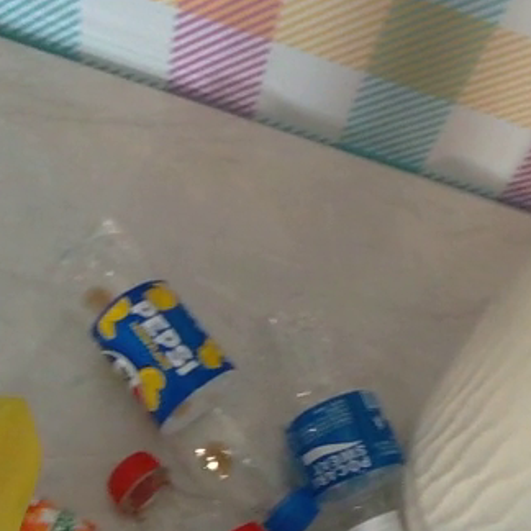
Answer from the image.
Query: With x growing to the right, is centre_x minus the loose red cap @ (138, 481)'s x less than zero?
(1) yes (2) no
Result: (2)
Query: If you sort the loose red cap @ (138, 481) and the blue-labelled bottle @ (344, 441) by negative x ascending, which is at index 0, the blue-labelled bottle @ (344, 441) or the loose red cap @ (138, 481)?
(1) the loose red cap (2) the blue-labelled bottle
Result: (2)
Query: Which way, right or left in the camera view, would the blue-labelled bottle @ (344, 441) need to slide to close the horizontal gap with the Pepsi bottle @ (159, 353)?
(1) right (2) left
Result: (2)
